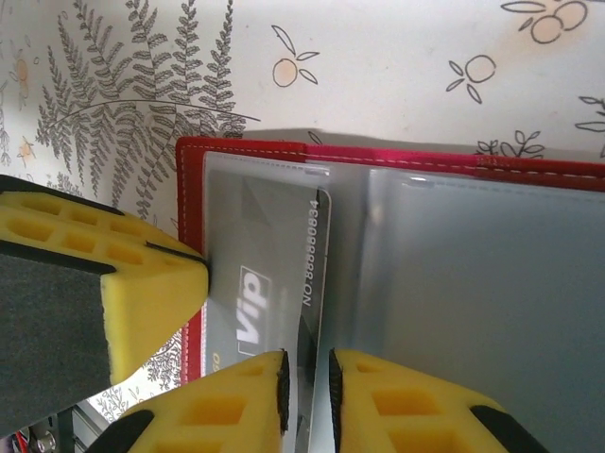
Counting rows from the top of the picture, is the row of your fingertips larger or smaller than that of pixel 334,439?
smaller
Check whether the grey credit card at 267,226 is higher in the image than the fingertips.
yes
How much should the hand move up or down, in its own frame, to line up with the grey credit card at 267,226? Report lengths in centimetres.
up by 2.5 cm
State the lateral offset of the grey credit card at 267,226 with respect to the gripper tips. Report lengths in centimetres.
left by 1.2 cm
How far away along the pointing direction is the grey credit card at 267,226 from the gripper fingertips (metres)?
0.030 m
